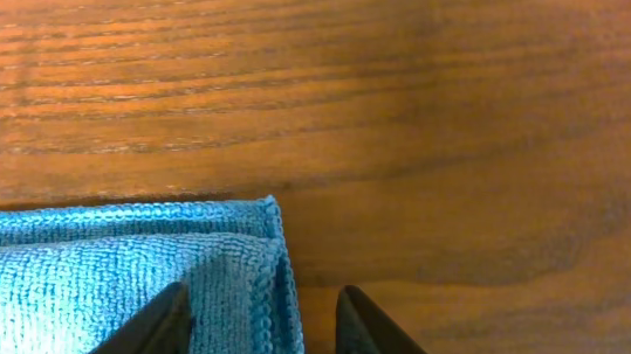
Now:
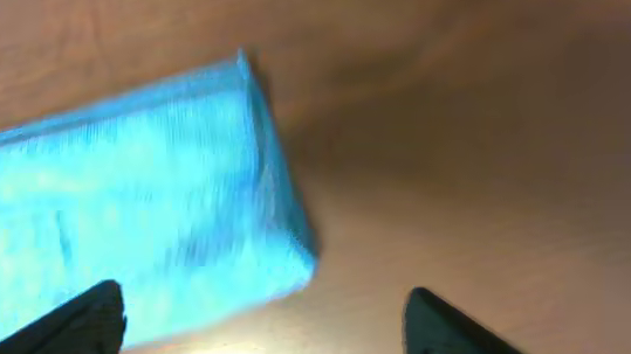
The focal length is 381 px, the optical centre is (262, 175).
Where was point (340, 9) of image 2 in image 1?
[441, 151]
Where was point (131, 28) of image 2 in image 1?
[85, 91]
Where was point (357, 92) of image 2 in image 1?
[457, 304]
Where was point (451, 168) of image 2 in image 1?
out of view
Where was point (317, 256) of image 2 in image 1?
out of view
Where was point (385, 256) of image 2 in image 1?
out of view
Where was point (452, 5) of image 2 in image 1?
[621, 189]
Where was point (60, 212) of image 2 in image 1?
out of view
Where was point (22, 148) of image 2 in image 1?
out of view
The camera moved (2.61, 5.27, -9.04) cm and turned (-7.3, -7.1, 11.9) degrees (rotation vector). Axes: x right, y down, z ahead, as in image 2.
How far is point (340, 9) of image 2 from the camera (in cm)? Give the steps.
Same point in image 1: (441, 151)
Lens distortion: small
Without the rotation = (441, 151) rotated by (7.3, 7.1, -11.9) degrees = (492, 53)
Shift in x = 492 - 340 = 152 px
Pixels from centre = 492 - 262 = 230 px
Depth = (focal length * move right - pixels from centre * move ahead) / shift = (381 * 2.61 - 230 * (-9.04)) / 152 = (994.41 - (-2079.2)) / 152 = 3073.61 / 152 = 20.2 cm
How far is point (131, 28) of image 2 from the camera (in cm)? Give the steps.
Same point in image 1: (85, 91)
Lens distortion: small
Without the rotation = (85, 91) rotated by (7.3, 7.1, -11.9) degrees = (117, 78)
Shift in y = 78 - 28 = 50 px
Pixels from centre = 78 - 175 = -97 px
Depth = (focal length * move down - pixels from centre * move ahead) / shift = (381 * 5.27 - (-97) * (-9.04)) / 50 = (2007.87 - 876.88) / 50 = 1130.99 / 50 = 22.6 cm
